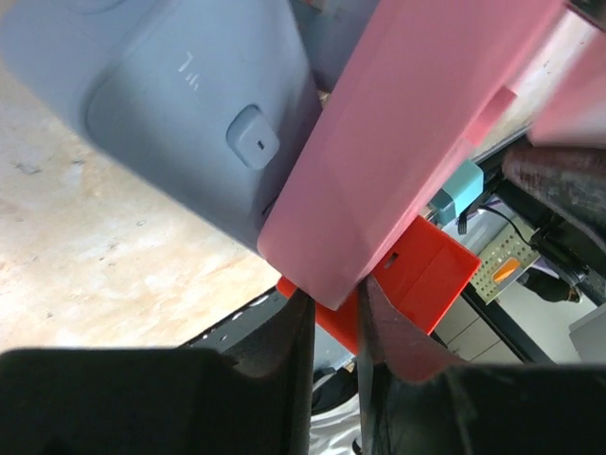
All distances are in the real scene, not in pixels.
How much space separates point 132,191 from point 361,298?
8.3 cm

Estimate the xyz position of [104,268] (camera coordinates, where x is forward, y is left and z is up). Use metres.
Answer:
(0.163, 0.076, -0.016)

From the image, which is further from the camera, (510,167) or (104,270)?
(104,270)

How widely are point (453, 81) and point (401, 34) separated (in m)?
0.014

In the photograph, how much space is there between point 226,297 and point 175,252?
0.077m

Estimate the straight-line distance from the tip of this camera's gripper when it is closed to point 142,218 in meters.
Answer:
0.074

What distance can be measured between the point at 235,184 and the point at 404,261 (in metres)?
0.079

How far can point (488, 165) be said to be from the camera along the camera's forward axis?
1.207 feet

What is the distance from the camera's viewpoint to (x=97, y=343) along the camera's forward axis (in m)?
0.202

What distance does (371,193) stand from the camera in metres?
0.095

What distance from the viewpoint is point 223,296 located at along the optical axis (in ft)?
0.814

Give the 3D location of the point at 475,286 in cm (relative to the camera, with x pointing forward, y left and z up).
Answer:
(82.3, -36.0, -12.3)

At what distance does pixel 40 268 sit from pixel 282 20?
119mm

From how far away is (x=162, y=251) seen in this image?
0.177 m

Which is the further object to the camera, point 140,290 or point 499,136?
point 499,136

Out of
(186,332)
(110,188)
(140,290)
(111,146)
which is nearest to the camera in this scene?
(111,146)

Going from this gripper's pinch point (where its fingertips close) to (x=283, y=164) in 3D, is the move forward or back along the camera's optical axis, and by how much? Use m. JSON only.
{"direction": "back", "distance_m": 0.042}

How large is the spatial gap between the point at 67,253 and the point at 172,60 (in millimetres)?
103

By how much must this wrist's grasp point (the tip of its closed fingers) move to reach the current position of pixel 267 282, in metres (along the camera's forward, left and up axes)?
(0.126, 0.036, -0.017)

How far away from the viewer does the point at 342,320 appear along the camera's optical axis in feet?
0.454

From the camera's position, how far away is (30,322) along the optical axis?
0.161 m

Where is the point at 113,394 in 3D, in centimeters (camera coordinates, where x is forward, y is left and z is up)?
(3.3, 1.5, -1.3)

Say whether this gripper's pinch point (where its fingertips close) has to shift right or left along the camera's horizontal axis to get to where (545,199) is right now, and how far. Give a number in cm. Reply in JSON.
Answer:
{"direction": "right", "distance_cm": 5.3}

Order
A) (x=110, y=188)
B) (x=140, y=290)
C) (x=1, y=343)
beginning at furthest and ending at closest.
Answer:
(x=140, y=290) → (x=1, y=343) → (x=110, y=188)

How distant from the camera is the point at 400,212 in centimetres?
9.4

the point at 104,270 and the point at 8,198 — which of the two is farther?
the point at 104,270

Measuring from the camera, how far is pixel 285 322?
3.83 inches
